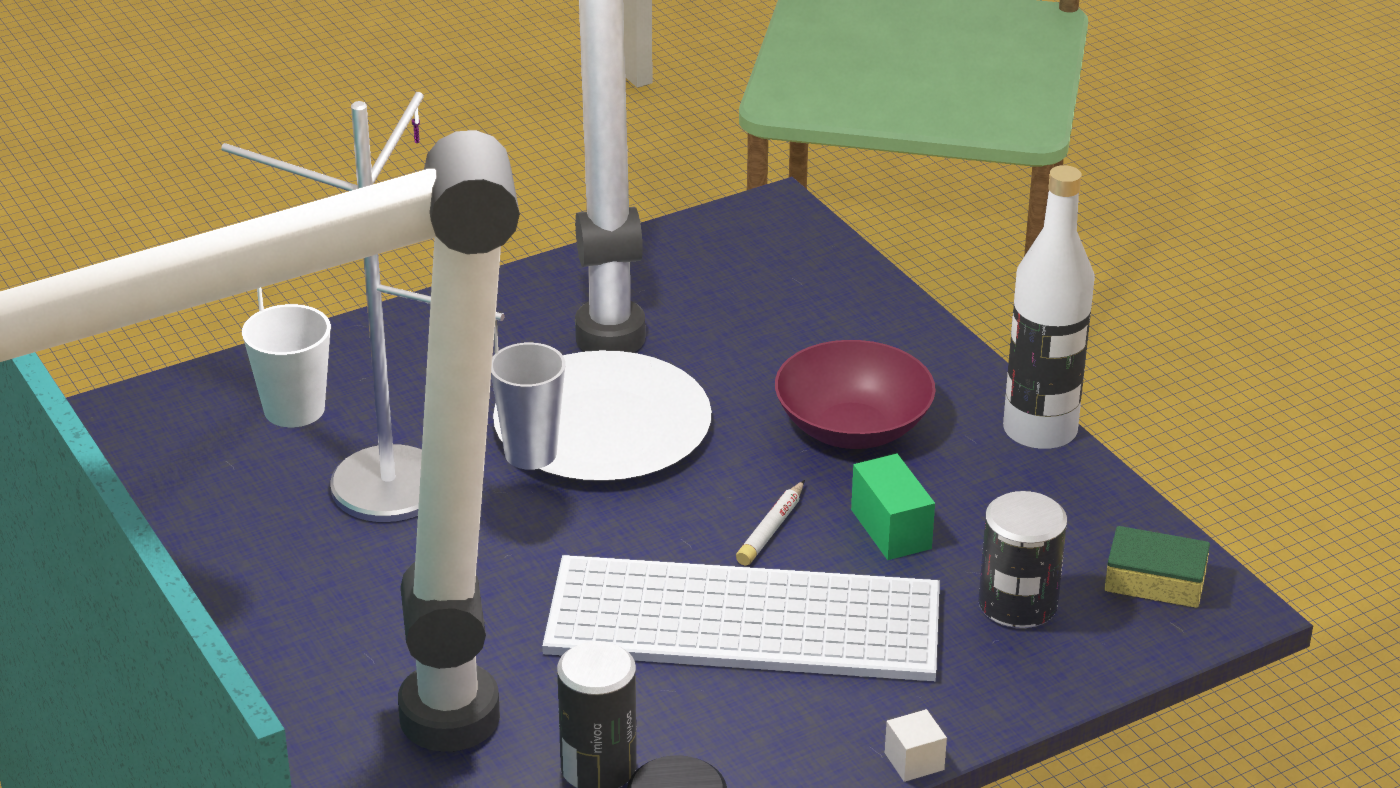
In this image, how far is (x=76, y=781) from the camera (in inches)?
101.45

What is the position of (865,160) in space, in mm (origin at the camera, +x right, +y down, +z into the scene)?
(268, -379, 4366)

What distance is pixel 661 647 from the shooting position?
244.9cm

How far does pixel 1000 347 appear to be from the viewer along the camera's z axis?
394.0 cm

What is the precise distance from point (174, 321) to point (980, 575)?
1.827 metres

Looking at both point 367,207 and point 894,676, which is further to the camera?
point 894,676

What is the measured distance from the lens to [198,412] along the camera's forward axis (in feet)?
9.053

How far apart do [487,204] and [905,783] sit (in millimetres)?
655

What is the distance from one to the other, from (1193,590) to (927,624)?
0.835 feet

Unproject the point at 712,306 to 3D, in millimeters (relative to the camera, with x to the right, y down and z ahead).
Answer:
(14, -95, 2921)

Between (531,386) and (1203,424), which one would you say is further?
(1203,424)

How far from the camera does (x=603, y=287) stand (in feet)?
9.192

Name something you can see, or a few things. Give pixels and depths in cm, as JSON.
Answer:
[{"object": "bottle", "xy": [1050, 325], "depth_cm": 262.9}, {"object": "can", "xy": [597, 715], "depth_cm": 225.9}]

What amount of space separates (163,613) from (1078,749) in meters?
1.528

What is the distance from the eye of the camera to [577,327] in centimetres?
283.9

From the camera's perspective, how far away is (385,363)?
2567mm

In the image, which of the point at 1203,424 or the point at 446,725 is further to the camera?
the point at 1203,424

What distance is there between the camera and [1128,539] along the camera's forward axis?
100.08 inches
